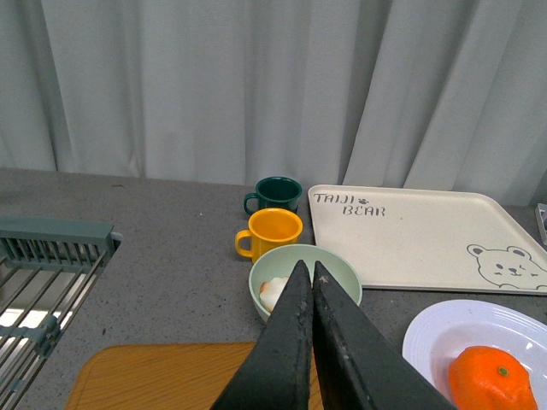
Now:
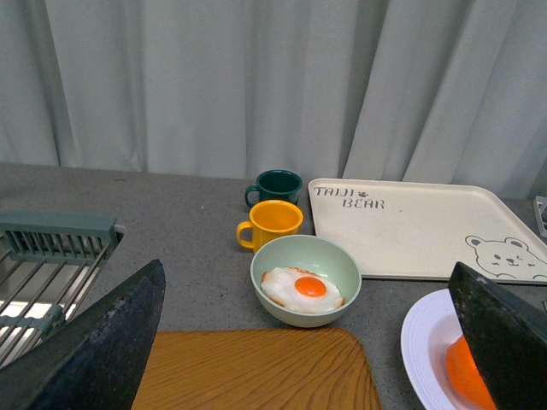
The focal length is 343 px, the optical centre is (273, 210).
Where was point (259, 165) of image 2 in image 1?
[258, 171]
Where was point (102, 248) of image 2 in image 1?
[99, 256]
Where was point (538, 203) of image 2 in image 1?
[540, 211]
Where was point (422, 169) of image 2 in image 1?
[423, 176]
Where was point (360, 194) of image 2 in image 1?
[360, 201]
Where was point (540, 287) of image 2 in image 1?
[543, 298]
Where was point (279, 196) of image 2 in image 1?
[278, 204]
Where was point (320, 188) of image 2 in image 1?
[320, 194]
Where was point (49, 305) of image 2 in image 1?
[45, 313]
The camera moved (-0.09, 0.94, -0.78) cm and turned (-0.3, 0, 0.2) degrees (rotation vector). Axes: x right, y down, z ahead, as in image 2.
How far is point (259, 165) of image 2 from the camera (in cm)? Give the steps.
In image 1: (258, 171)
Lens distortion: small
Without the rotation = (258, 171) rotated by (0.3, 0, -0.2) degrees = (258, 169)
Parallax in y = 169 − 165 = 4 px, too small to triangulate
Depth ≈ 70.6 cm
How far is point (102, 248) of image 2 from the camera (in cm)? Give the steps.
In image 1: (99, 256)
Lens distortion: small
Without the rotation = (99, 256) rotated by (0.3, 0, -0.2) degrees = (99, 255)
Parallax in y = 255 − 248 = 7 px, too small to triangulate
Depth ≈ 57.3 cm
